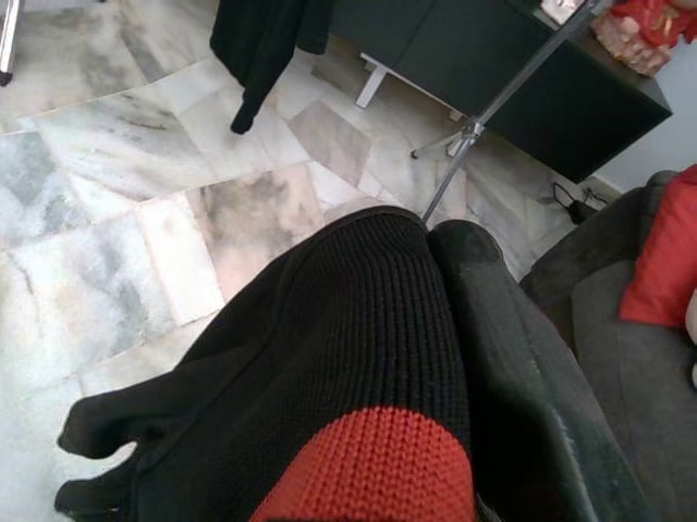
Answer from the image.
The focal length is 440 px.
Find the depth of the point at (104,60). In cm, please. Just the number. 113.8
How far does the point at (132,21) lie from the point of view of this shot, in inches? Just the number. 49.4
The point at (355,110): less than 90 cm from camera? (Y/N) N
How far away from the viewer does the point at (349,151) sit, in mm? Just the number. 1392
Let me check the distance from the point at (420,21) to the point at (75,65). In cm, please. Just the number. 90.3
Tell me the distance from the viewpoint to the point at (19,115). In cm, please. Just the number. 95.7
